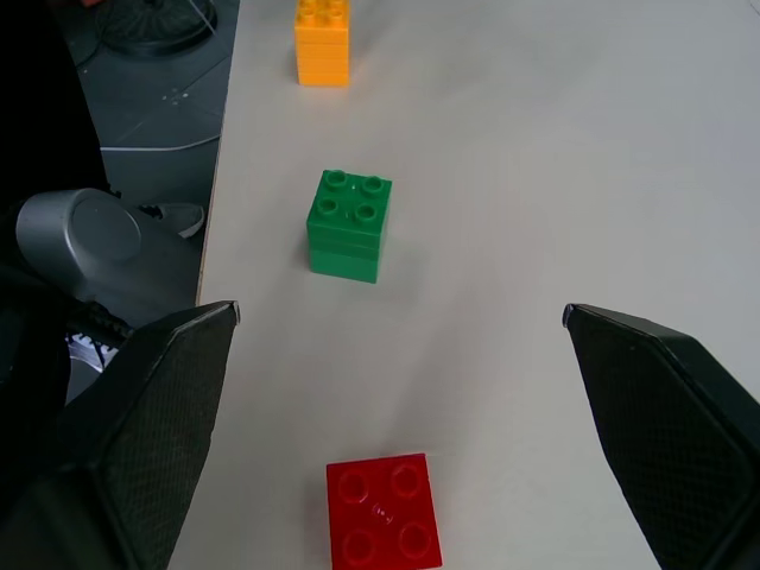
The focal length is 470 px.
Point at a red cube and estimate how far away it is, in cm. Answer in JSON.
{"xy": [384, 529], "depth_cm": 13.5}
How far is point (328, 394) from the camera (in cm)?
18.9
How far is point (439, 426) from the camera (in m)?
0.183
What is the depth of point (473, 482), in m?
0.172
